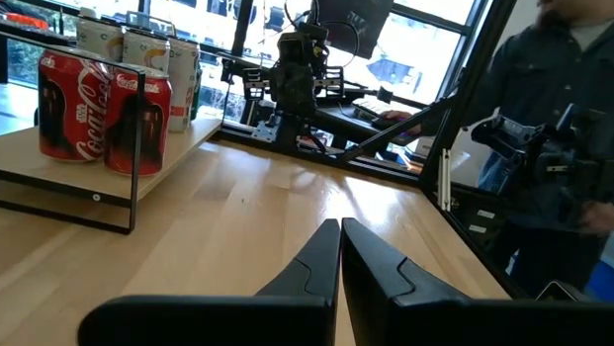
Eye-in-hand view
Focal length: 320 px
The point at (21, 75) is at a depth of 3332 millimetres.
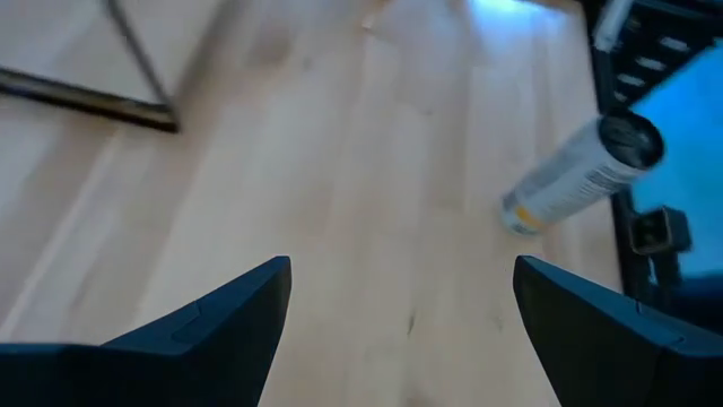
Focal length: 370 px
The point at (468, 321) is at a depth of 351 millimetres.
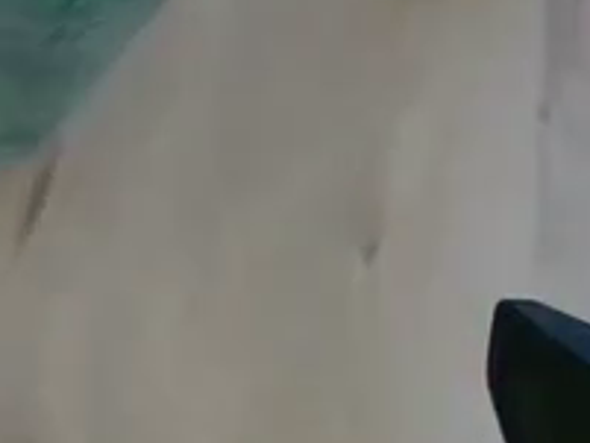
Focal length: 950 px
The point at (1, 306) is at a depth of 212 millimetres.
